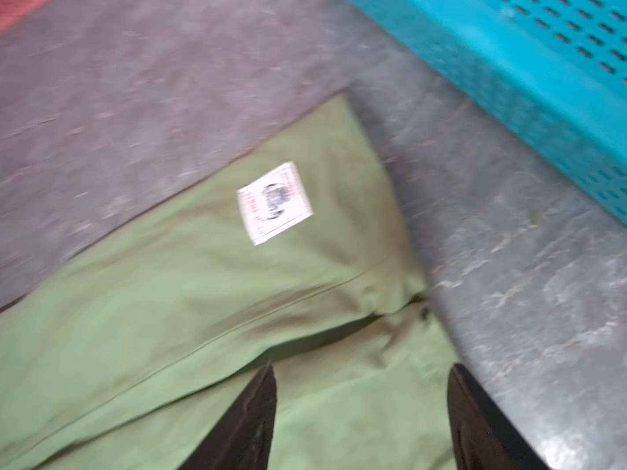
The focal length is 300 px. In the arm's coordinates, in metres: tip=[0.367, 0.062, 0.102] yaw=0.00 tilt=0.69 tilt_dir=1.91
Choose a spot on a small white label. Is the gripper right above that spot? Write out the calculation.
Small white label: pixel (273, 200)
Spot straight below the gripper: (393, 330)
Offset right in the image ≈ -0.076 m
Offset up in the image ≈ 0.077 m
Image right, in the arm's axes = (cos(yaw), sin(yaw)) = (cos(0.00), sin(0.00)) = (1.000, 0.000)
Image up, in the arm's axes = (-sin(yaw), cos(yaw)) = (0.000, 1.000)
Move = offset right × image right + offset up × image up = -0.076 × (1.000, 0.000) + 0.077 × (0.000, 1.000) = (-0.076, 0.077) m
Goal = tip + move = (0.367, 0.062) + (-0.076, 0.077) = (0.291, 0.139) m
Length of the move = √((-0.076)² + 0.077²) = 0.108 m
Lined up (within 0.02 m)? 0.108 ≥ 0.02, so no
